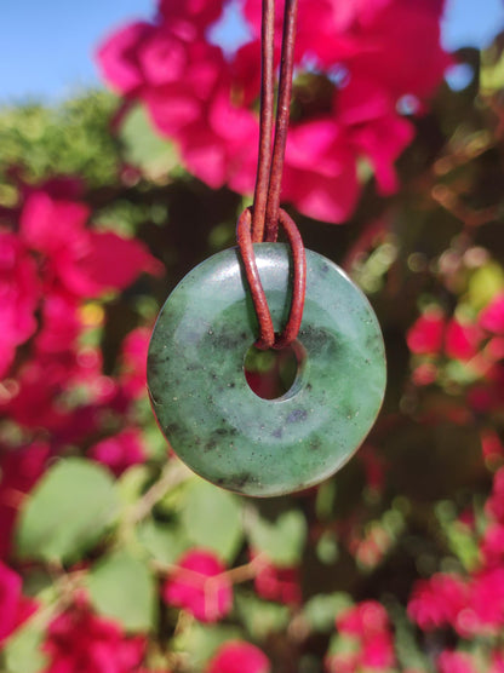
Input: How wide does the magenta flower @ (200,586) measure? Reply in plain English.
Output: The real-world width of the magenta flower @ (200,586) is close to 3.7 centimetres.
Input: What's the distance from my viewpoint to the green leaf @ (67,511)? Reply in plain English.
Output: The green leaf @ (67,511) sits 41.2 centimetres from the camera.
